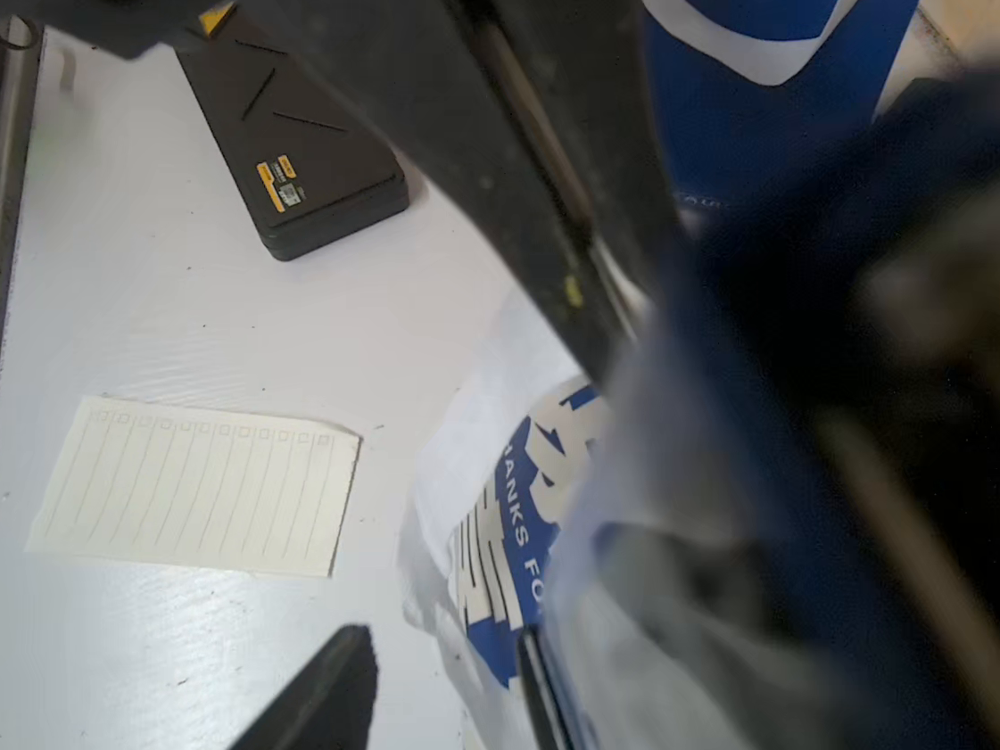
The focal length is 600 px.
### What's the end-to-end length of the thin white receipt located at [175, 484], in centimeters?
14 cm

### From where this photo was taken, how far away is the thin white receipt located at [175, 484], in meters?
0.30 m

